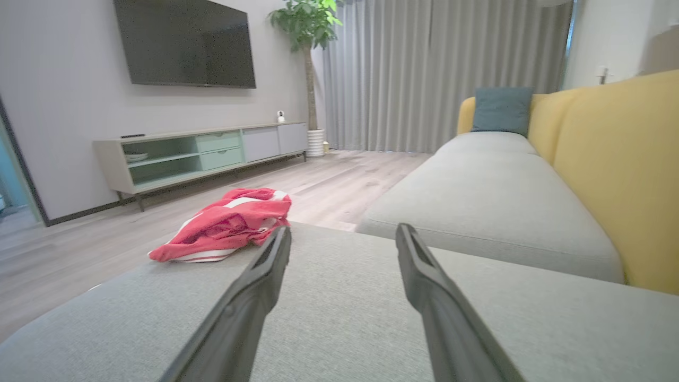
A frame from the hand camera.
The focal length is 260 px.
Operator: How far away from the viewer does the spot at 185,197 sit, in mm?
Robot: Around 2139 millimeters.
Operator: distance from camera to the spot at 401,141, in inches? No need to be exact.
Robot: Around 150 inches.
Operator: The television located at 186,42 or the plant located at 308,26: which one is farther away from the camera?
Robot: The plant.
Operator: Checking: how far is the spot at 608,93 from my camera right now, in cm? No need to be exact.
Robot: Around 79 centimeters.
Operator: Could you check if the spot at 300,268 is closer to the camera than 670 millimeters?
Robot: Yes.
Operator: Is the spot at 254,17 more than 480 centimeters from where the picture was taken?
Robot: No.
